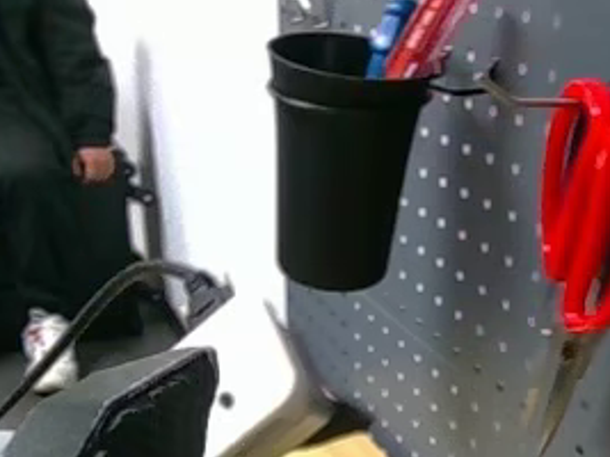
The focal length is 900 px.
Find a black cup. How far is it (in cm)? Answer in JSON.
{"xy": [346, 122], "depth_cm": 42.8}
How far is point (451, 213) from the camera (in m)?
0.524
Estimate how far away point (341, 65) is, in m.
0.486
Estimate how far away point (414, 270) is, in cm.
58.0
